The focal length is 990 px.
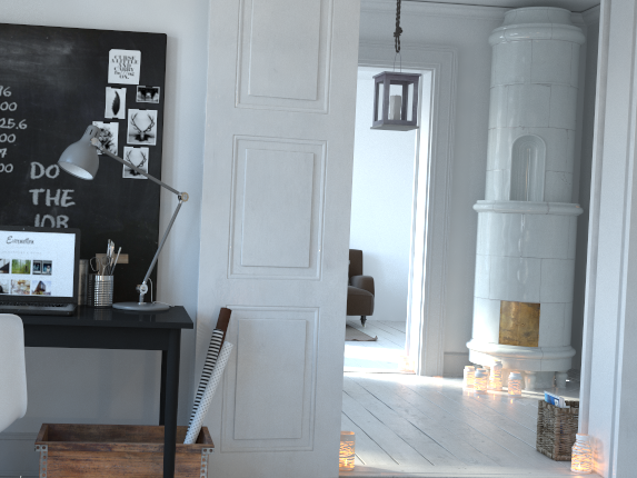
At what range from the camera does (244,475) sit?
4181 millimetres

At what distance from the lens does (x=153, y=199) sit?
164 inches

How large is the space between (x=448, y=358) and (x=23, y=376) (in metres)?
5.02

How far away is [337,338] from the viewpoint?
4.31 m

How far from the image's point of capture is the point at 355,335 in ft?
32.9

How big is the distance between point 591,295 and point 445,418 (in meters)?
1.43

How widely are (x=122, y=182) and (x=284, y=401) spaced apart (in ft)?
3.82

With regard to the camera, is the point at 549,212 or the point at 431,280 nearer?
the point at 549,212

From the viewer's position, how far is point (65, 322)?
340cm

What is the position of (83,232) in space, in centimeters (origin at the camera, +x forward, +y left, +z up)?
(410, 99, 3)

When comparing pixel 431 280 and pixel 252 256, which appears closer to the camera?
pixel 252 256

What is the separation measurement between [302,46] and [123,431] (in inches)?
69.9

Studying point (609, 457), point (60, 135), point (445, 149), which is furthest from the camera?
point (445, 149)

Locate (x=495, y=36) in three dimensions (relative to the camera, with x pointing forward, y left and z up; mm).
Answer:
(7322, -1279, 1477)

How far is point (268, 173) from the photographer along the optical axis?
418 centimetres

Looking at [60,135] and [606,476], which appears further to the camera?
[606,476]

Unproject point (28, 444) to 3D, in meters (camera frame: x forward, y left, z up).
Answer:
(4.12, 1.24, -0.88)

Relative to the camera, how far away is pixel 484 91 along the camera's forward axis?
7669mm

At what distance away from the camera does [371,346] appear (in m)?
9.24

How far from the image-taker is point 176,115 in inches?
166

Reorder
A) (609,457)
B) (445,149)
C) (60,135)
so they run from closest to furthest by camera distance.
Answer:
1. (60,135)
2. (609,457)
3. (445,149)

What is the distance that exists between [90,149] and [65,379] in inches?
43.1

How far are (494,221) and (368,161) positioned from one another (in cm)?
448
